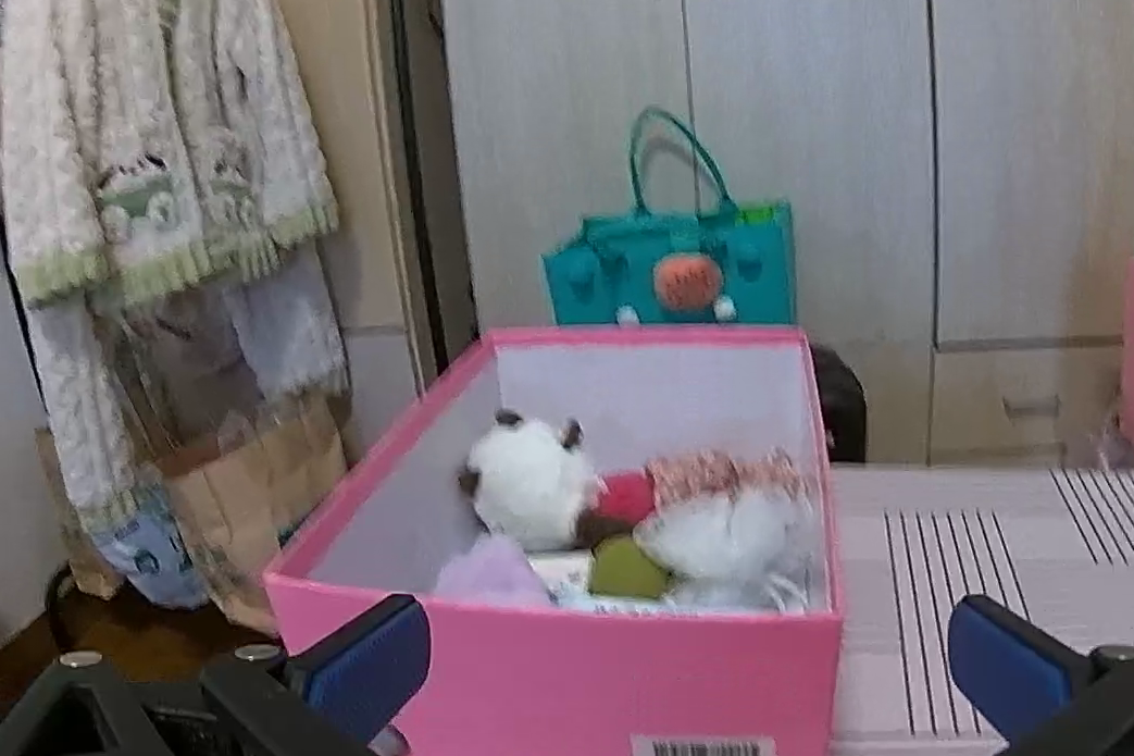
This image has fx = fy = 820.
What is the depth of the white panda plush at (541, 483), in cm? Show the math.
Physical size ≈ 8.0 cm
Endpoints: (466, 458), (595, 502)
Size in the image = √((595 - 466)² + (502 - 458)²) = 136 px
Distance from the camera = focal length × physical size / size in the image = 820 × 8.0 / 136 = 48.2 cm
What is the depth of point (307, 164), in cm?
113.0
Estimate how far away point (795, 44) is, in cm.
105.3
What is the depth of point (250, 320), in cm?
123.8
